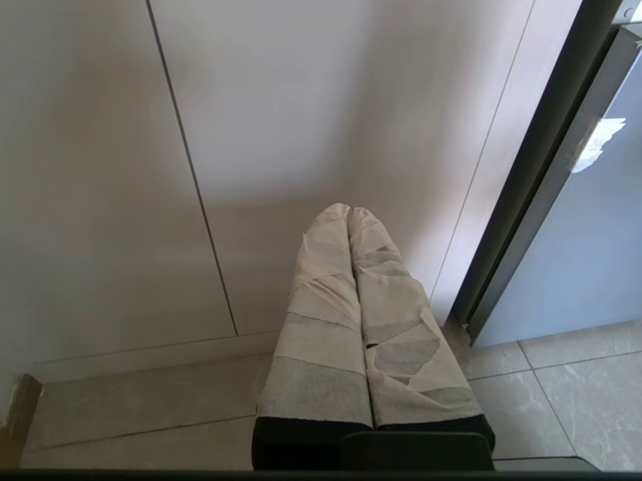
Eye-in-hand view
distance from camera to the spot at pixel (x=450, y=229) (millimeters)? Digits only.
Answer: 875
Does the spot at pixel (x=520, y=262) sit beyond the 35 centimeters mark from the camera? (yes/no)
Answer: Yes
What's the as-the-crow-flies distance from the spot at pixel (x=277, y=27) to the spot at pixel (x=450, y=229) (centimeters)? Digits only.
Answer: 52.3
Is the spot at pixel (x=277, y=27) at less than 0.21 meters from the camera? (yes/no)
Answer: No
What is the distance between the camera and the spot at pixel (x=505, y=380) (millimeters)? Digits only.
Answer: 1105
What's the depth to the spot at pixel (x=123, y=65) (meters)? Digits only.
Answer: 0.511
